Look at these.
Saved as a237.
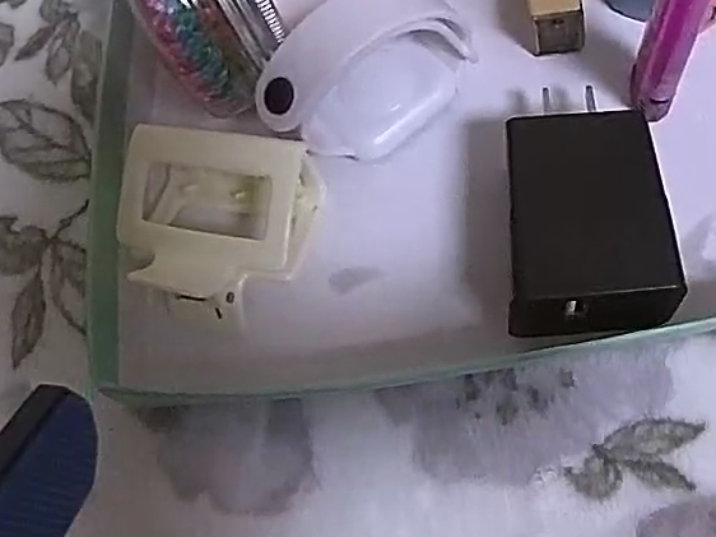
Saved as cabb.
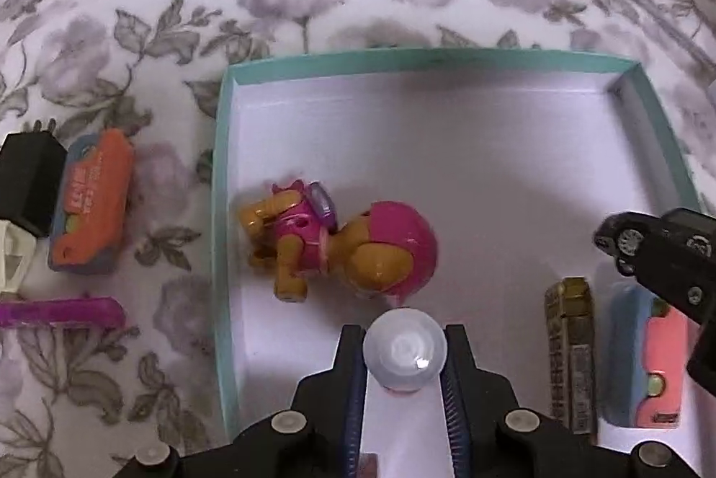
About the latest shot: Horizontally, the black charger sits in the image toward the left.
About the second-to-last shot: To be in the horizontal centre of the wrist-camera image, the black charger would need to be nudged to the left.
